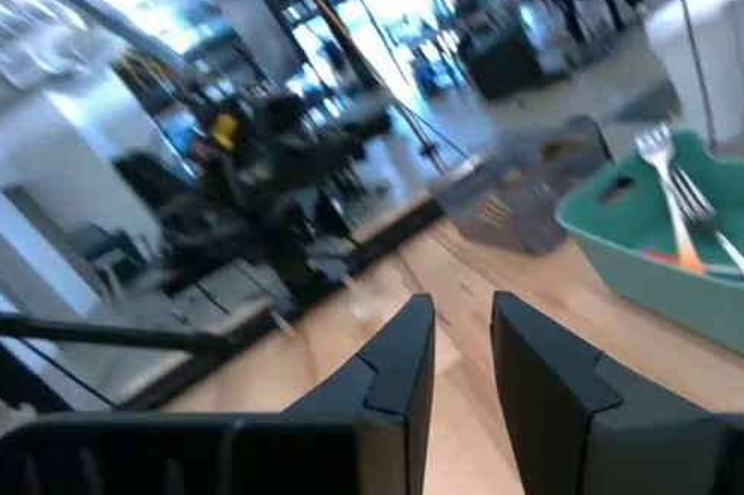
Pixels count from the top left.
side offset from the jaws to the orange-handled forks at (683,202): 206 mm to the right
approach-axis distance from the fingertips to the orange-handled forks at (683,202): 289 mm
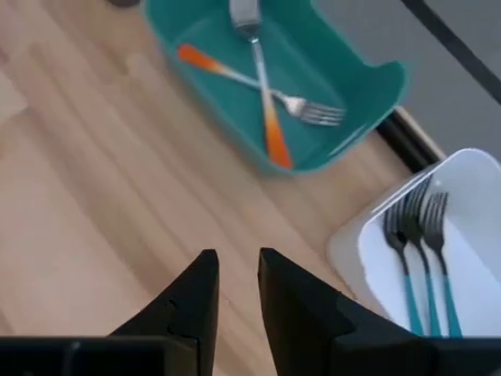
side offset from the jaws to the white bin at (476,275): 247 mm to the right
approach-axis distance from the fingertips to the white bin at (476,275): 199 mm
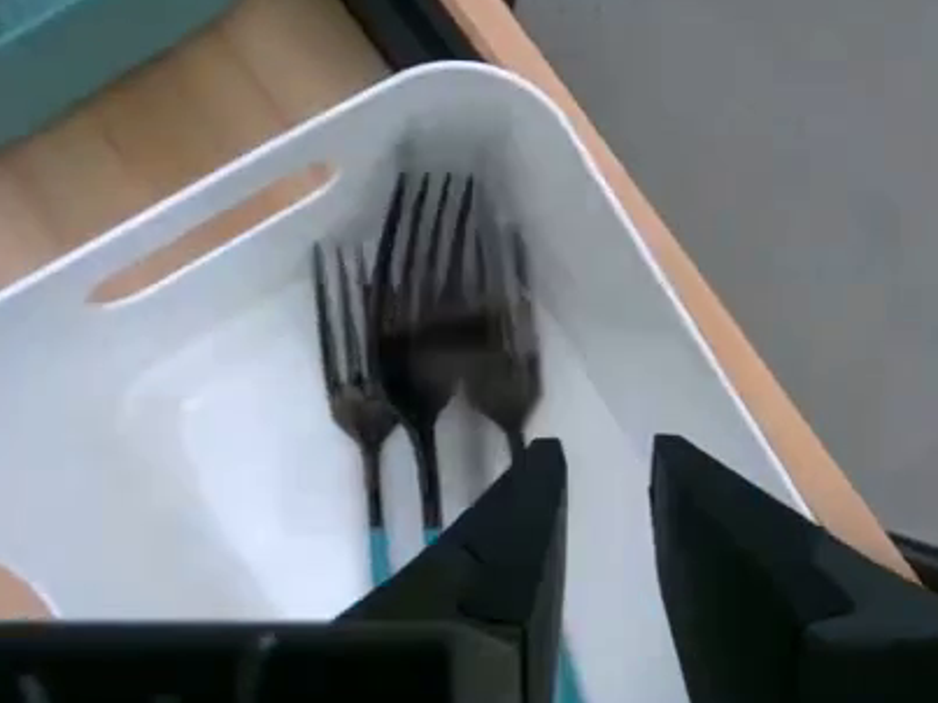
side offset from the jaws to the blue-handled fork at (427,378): 43 mm to the left
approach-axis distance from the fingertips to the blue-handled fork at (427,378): 97 mm
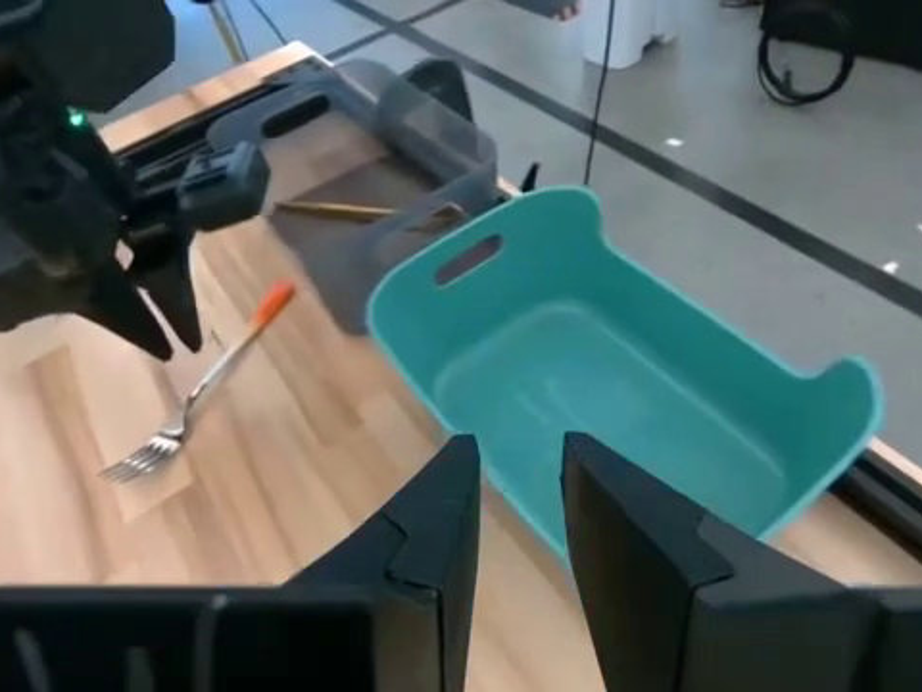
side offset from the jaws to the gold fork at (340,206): 110 mm to the left
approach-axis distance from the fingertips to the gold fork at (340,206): 395 mm
